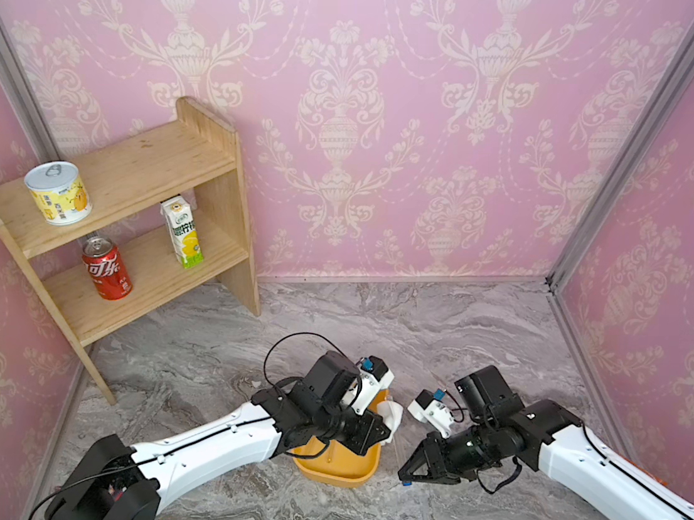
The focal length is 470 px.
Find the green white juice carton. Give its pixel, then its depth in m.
(177, 213), 0.865 m
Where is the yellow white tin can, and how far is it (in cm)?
(59, 191), 67.3 cm
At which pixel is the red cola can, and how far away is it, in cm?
(111, 275), 84.7 cm
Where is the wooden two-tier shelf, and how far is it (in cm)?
(35, 206), 69.6 cm
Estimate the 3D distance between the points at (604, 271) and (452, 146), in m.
0.471
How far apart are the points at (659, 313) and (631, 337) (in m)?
0.082
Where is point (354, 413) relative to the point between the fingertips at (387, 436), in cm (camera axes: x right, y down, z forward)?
-6.3, -5.4, -7.5
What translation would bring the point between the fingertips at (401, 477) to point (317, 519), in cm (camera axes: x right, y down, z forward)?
-13.6, 10.8, 9.0
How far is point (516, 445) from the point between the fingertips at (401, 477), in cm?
23.3
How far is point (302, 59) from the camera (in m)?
0.842
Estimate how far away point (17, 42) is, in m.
0.826
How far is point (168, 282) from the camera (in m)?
0.938
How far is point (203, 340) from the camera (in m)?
1.112
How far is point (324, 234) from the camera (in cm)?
115.0
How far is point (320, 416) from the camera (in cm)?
67.3
